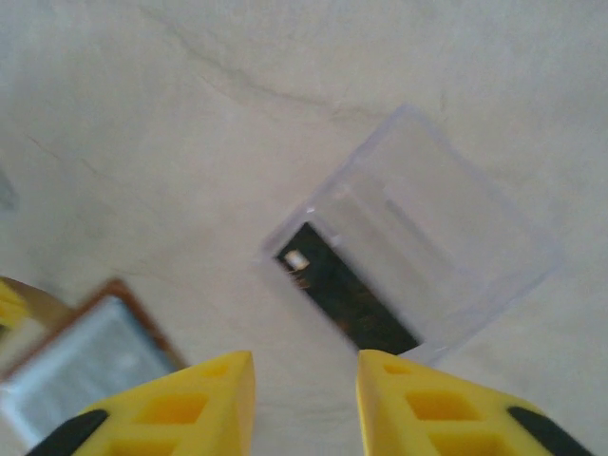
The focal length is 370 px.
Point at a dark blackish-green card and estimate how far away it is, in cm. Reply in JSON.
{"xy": [347, 297], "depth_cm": 21.2}
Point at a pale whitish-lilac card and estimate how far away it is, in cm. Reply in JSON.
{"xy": [441, 228], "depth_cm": 23.1}
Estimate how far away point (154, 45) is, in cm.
25.3
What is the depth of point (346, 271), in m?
0.212
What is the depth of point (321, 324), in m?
0.234
